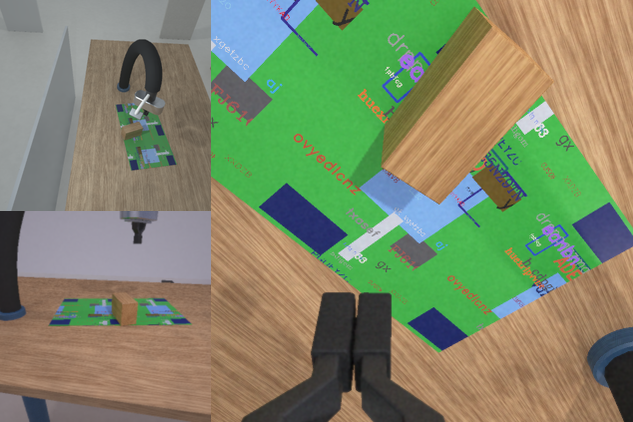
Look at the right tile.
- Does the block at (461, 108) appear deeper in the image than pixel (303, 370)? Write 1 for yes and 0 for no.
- 0
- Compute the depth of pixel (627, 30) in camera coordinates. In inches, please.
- ~12.1 inches
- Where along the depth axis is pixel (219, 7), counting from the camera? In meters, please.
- ~0.287 meters
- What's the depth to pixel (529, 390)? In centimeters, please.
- ~54.7 centimeters
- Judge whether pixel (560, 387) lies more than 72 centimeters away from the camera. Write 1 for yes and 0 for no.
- 0
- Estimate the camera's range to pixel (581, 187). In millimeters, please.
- ~377 millimeters
